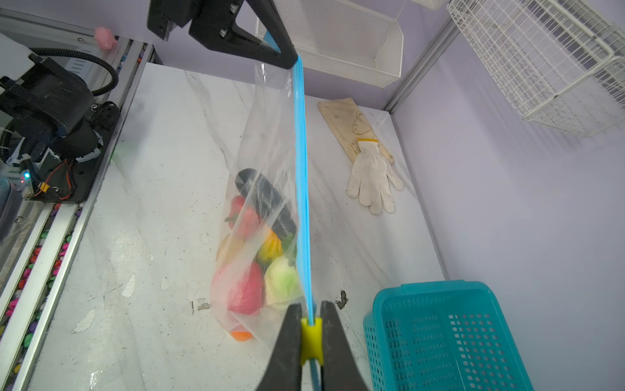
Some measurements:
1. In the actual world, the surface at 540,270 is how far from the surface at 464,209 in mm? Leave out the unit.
166
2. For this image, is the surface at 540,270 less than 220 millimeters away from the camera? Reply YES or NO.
NO
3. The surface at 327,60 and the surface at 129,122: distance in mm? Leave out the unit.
421
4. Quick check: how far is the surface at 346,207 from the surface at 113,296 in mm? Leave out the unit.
440
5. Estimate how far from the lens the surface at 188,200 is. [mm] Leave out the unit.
417
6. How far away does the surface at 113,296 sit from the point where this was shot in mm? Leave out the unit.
323
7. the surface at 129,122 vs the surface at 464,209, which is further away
surface at 464,209
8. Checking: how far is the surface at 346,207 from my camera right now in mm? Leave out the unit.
521
